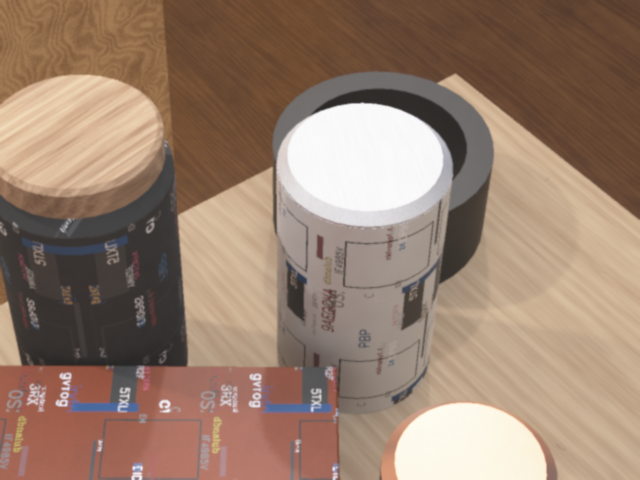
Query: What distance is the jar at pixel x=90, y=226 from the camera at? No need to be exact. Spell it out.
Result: fifty centimetres
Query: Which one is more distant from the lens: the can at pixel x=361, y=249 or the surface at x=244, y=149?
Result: the surface at x=244, y=149
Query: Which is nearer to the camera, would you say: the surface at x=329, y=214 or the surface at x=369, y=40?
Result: the surface at x=329, y=214
